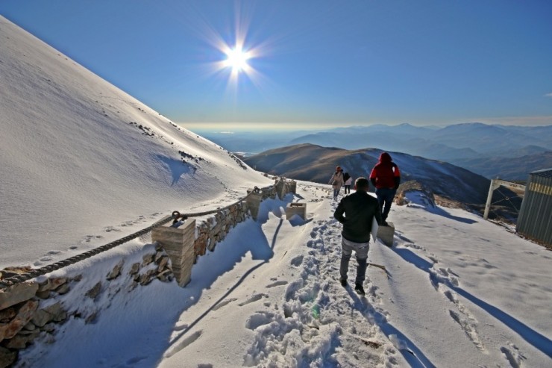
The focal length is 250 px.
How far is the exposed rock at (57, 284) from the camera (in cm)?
274.4
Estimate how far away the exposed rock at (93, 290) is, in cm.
315.9
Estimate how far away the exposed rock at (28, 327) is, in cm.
252.7
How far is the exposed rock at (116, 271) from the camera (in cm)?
344.9
